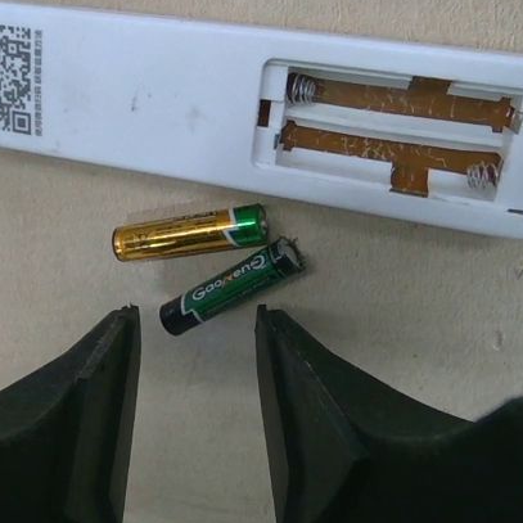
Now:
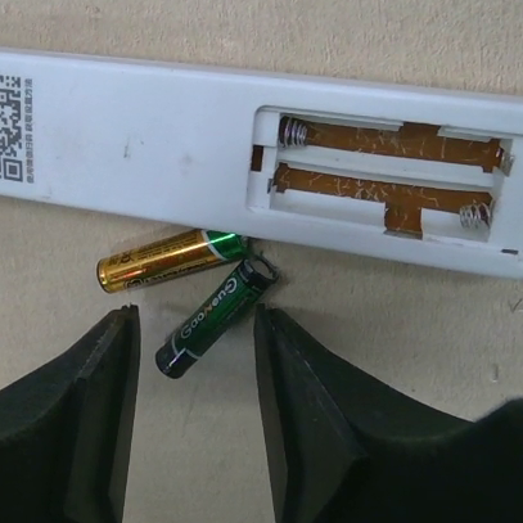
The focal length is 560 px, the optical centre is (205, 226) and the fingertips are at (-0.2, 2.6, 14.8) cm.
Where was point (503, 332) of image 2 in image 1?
[507, 298]
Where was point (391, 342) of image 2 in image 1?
[394, 307]
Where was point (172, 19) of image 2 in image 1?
out of view
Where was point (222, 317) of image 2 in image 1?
[238, 290]
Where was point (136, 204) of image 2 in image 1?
[143, 159]
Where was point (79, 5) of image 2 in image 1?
out of view
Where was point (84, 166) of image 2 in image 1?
[92, 119]
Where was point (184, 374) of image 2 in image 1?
[187, 332]
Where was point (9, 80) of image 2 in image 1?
[19, 31]
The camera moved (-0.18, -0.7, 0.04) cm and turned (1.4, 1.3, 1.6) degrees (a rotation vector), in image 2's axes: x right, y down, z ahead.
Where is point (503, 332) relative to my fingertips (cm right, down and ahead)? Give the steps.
Same point in image 1: (507, 298)
Lens distortion: small
Without the rotation = (507, 298) rotated by (-1.4, -1.3, -1.6) degrees = (494, 303)
Shift in y = 303 − 332 = -29 px
Pixels from centre = 303 − 226 = 77 px
Depth = (focal length × move down − pixels from centre × move ahead) ÷ shift = (560 × (-0.7) − 77 × 0.04) ÷ (-29) = (-392 − 3.08) ÷ (-29) = -395.08 ÷ (-29) = 13.6 cm
Right of the camera = (x − centre x) × depth ÷ focal length = (503 − 205) × 13.6 ÷ 560 = 7.2 cm
Down from the camera = (y − centre y) × depth ÷ focal length = (332 − 226) × 13.6 ÷ 560 = 2.6 cm
Offset = (right, down, depth) − fingertips = (7.2, 2.6, 13.6) − (-0.2, 2.6, 14.8) = (7.4, 0.0, -1.2) cm
Would closing now pinch that exact spot? no
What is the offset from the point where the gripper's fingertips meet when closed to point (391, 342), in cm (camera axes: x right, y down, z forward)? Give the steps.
Same point in image 1: (394, 307)
Lens distortion: small
Without the rotation = (394, 307) rotated by (-1.4, -1.3, -1.6) degrees = (383, 315)
Shift in y = 315 − 342 = -27 px
Pixels from centre = 315 − 226 = 89 px
Depth = (focal length × move down − pixels from centre × move ahead) ÷ shift = (560 × (-0.7) − 89 × 0.04) ÷ (-27) = (-392 − 3.56) ÷ (-27) = -395.56 ÷ (-27) = 14.7 cm
Right of the camera = (x − centre x) × depth ÷ focal length = (391 − 205) × 14.7 ÷ 560 = 4.9 cm
Down from the camera = (y − centre y) × depth ÷ focal length = (342 − 226) × 14.7 ÷ 560 = 3.0 cm
Offset = (right, down, depth) − fingertips = (4.9, 3.0, 14.7) − (-0.2, 2.6, 14.8) = (5.1, 0.4, -0.1) cm
Would closing now pinch that exact spot? no
